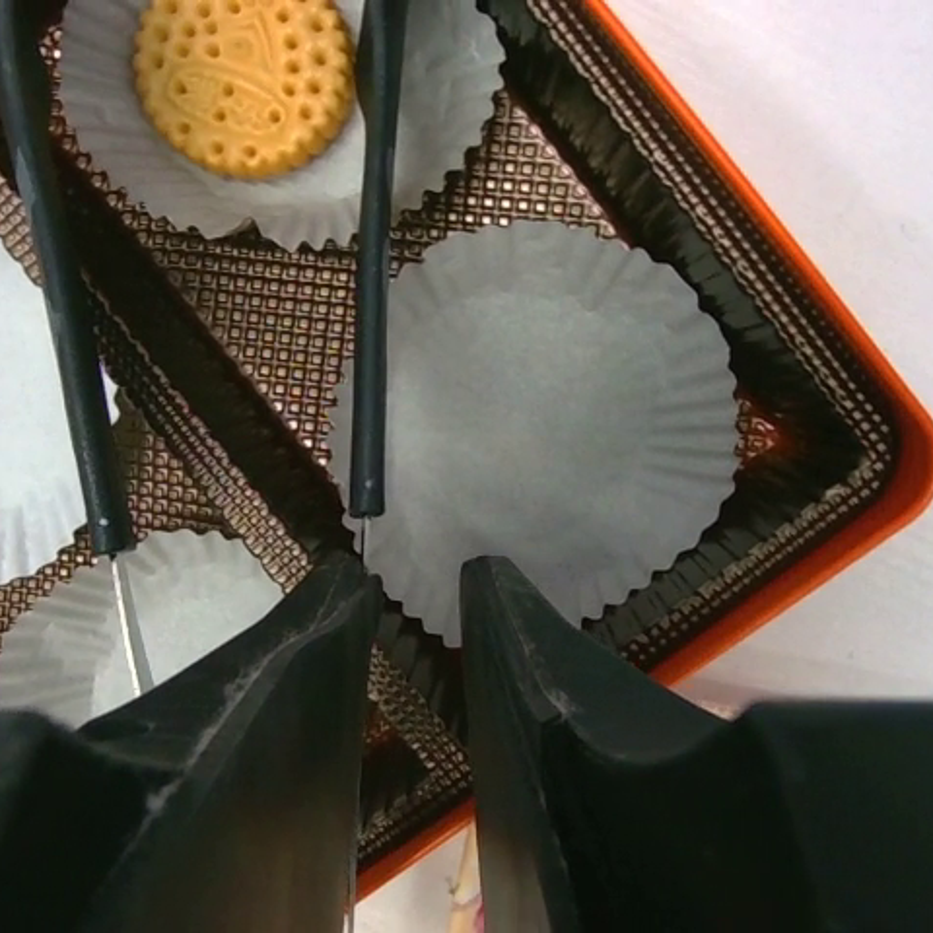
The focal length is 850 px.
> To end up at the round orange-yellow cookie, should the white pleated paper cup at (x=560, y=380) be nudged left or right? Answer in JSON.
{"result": "left"}
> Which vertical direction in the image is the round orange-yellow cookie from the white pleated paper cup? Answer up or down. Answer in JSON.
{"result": "up"}
